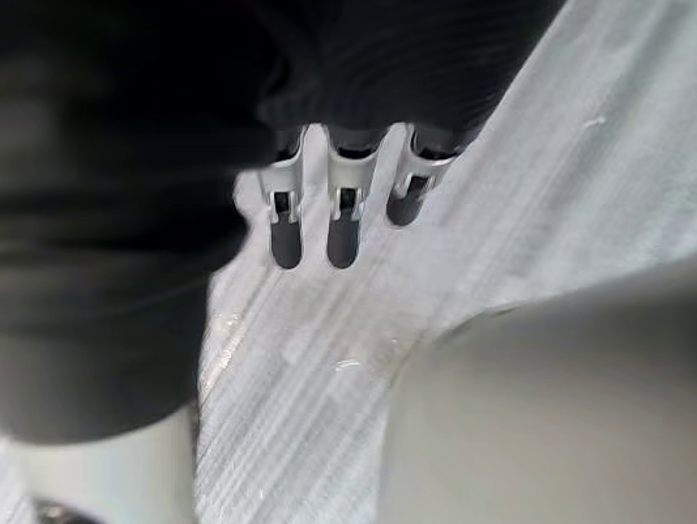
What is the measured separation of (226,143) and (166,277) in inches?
0.77

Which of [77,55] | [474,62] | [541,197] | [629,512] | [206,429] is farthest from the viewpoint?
[206,429]

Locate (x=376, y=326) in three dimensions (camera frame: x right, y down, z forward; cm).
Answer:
(4.1, 9.5, 58.8)

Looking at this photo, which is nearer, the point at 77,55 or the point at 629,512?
the point at 77,55

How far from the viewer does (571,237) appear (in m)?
0.536

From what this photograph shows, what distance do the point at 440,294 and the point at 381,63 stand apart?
1.714 feet

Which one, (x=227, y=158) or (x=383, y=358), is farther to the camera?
(x=383, y=358)

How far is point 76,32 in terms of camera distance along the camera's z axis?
0.114ft

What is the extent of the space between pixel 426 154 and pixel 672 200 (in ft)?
1.746

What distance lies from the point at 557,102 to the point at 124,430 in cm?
66.8

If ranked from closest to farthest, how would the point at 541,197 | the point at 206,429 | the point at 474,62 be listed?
1. the point at 474,62
2. the point at 541,197
3. the point at 206,429

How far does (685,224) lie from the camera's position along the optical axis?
502 mm

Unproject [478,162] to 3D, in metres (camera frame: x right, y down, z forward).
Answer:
(0.186, -0.143, 0.599)

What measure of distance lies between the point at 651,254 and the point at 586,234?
71mm

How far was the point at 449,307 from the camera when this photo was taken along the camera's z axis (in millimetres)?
560

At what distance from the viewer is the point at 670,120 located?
0.538m

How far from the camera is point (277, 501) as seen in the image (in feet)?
1.882

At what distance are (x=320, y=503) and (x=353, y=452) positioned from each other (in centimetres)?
8.9

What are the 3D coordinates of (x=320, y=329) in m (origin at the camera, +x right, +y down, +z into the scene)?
(-0.045, 0.107, 0.616)

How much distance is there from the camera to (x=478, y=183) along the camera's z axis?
592 mm

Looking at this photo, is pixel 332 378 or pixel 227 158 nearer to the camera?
pixel 227 158

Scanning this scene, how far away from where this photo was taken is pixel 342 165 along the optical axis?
5.18 inches

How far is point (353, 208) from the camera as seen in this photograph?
0.161 metres
